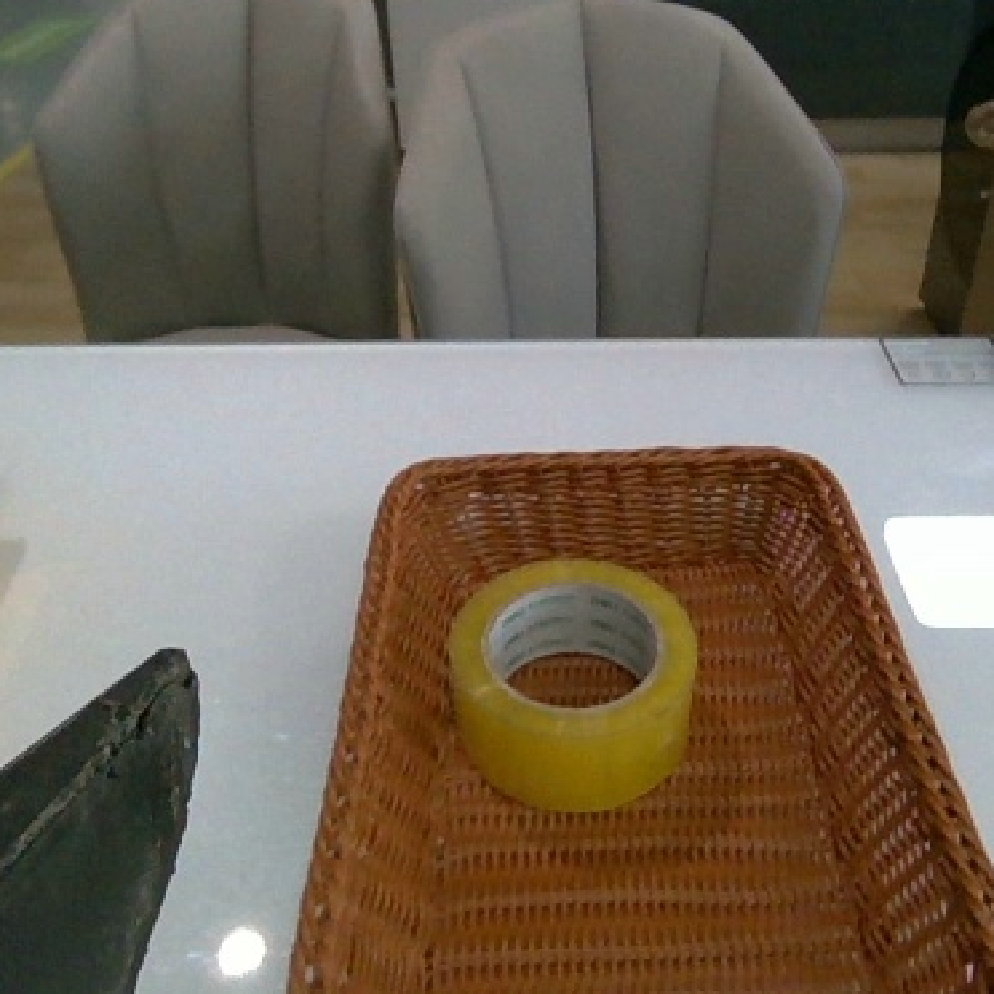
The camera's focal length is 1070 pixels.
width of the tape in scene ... 10 cm.
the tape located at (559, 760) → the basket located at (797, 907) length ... 11 cm.
